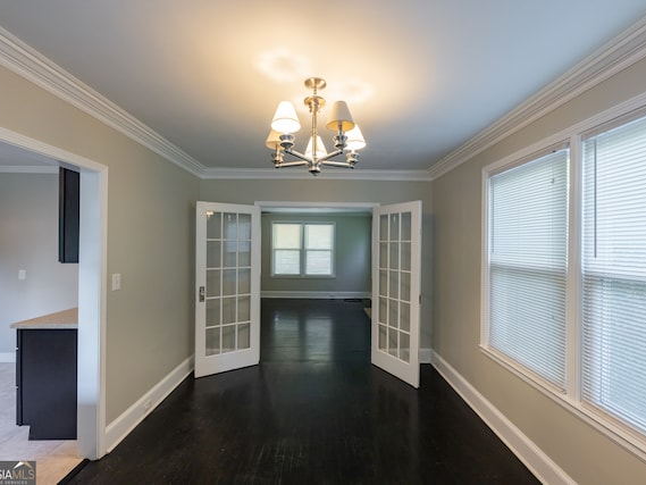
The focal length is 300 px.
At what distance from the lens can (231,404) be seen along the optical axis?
294cm

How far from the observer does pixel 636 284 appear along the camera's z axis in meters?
1.47

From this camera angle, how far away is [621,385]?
1.53 metres

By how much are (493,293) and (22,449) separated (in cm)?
386

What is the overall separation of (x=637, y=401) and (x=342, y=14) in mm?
2263

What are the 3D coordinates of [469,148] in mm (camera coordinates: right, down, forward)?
(1424, -915, 2940)

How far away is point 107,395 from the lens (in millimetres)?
2272

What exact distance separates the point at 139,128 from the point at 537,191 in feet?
10.3

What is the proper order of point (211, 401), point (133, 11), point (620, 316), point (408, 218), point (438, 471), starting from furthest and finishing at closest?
1. point (408, 218)
2. point (211, 401)
3. point (438, 471)
4. point (620, 316)
5. point (133, 11)

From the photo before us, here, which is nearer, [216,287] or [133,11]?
[133,11]

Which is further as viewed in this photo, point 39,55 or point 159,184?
point 159,184

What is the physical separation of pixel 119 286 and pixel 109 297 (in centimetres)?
13

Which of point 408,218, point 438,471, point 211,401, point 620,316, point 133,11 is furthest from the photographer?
point 408,218

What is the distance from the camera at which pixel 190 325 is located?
371 centimetres

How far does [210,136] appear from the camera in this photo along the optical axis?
2.82m

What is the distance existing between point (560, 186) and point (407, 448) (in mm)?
2148

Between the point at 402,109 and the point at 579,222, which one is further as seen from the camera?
the point at 402,109

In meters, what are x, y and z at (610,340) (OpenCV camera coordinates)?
(1.52, 0.52, 1.59)

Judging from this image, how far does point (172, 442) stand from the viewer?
237 cm

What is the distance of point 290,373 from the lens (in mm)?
3679

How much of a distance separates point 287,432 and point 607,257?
2.51 m

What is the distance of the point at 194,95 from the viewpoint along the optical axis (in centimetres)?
204

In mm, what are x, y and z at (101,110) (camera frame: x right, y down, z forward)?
(-1558, -927, 2166)
